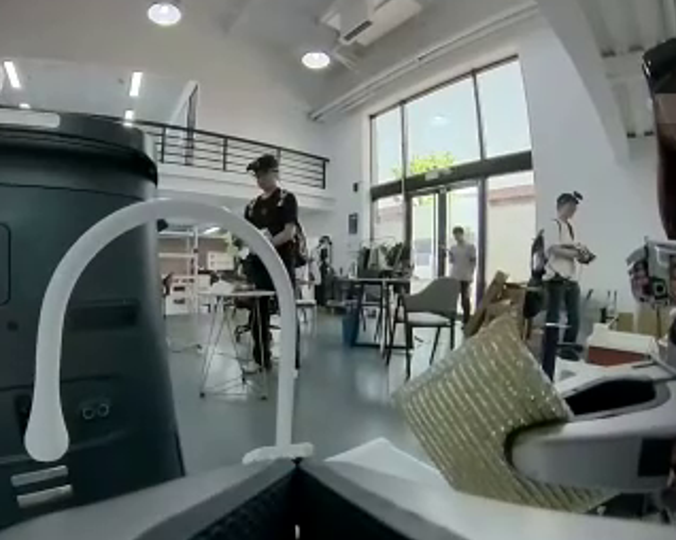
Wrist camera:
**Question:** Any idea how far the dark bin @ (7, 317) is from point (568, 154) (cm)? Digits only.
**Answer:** 529.7

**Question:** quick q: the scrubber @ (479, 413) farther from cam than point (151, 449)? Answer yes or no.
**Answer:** no

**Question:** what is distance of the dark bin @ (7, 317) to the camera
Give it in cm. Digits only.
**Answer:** 32.4

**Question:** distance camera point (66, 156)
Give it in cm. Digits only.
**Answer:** 40.3

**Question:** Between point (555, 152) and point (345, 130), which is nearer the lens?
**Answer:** point (555, 152)

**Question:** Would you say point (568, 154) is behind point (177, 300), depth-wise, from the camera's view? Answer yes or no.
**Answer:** no

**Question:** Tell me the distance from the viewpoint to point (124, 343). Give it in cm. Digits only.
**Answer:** 47.8

